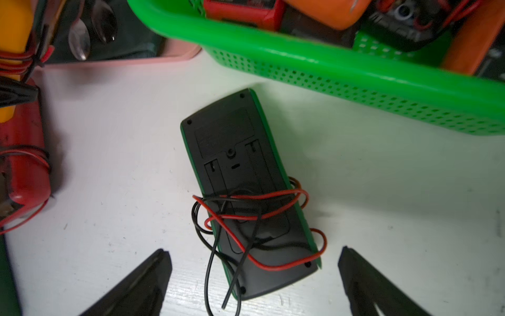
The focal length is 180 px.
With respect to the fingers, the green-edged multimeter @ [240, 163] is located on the left.
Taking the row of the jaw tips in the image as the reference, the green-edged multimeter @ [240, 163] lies above it.
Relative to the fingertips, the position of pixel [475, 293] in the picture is lower.
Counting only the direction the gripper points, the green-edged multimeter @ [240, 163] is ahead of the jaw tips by 8.4 centimeters.
